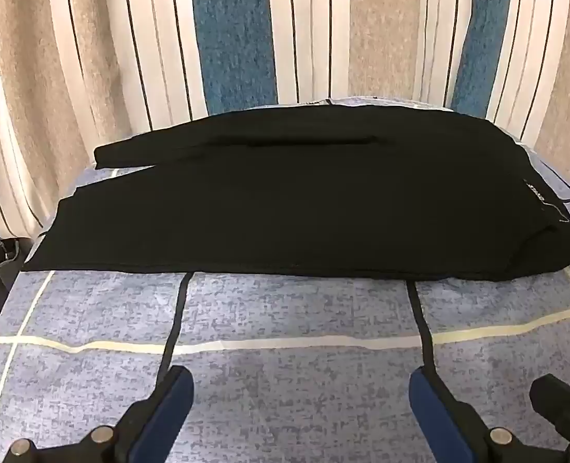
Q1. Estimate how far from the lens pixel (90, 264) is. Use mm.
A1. 242 mm

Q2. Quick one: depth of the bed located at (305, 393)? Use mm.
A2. 160 mm

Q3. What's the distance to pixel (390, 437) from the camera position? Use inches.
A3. 5.3 in

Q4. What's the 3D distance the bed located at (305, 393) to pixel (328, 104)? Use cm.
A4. 41.9 cm

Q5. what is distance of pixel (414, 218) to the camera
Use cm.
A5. 23.9 cm

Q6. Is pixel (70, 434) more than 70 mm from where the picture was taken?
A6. yep

